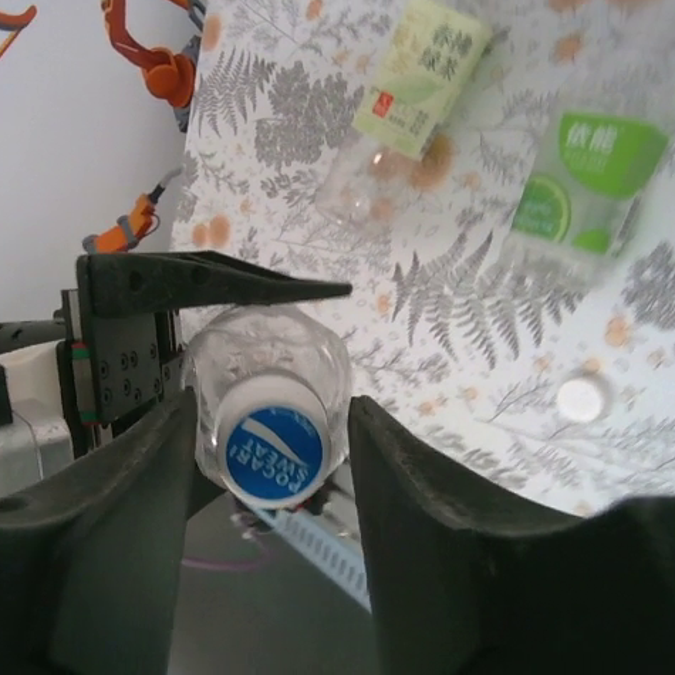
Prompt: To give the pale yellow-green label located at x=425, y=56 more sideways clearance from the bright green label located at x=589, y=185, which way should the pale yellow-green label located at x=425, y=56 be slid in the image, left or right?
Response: left

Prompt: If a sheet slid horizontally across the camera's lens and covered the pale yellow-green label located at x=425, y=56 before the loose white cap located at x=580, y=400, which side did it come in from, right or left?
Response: left

